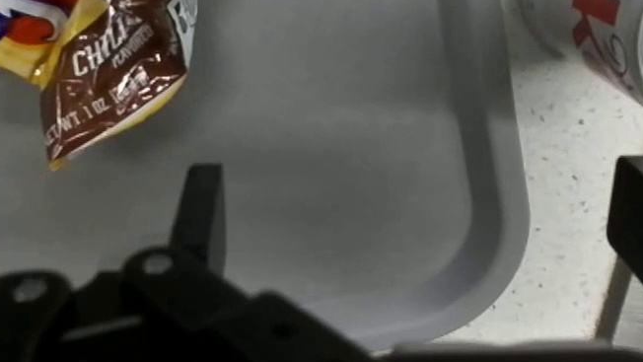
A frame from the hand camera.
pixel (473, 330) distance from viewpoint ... 345 mm
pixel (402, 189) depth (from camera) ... 313 mm
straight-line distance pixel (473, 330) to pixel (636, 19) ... 193 mm
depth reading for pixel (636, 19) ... 187 mm
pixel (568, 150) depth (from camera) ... 311 mm
